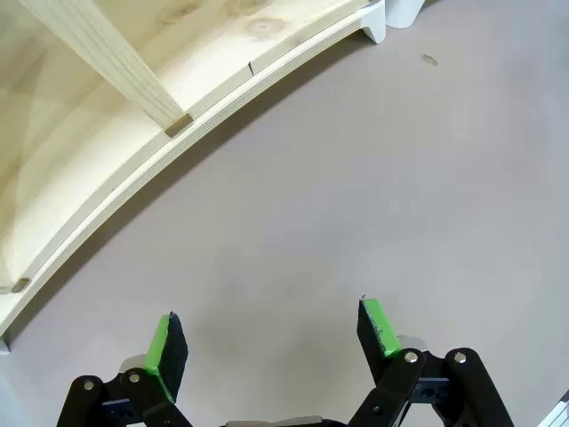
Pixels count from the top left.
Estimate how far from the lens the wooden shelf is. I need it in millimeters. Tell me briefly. It's roughly 200 mm from the lens.
